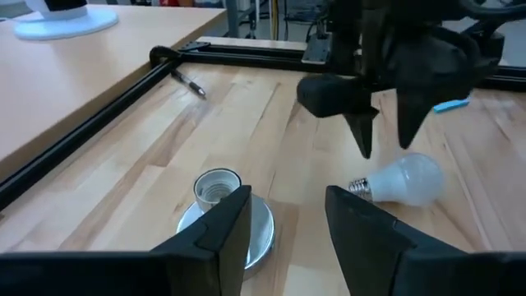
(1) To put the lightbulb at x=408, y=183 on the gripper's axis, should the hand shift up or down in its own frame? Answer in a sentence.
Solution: In the gripper frame, pointing straight at the lightbulb at x=408, y=183 requires the gripper to move down.
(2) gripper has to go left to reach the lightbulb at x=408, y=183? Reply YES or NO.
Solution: NO
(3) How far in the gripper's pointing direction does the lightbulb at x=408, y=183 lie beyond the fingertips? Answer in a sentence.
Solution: To be level with the lightbulb at x=408, y=183, the gripper must still advance 5.7 inches.
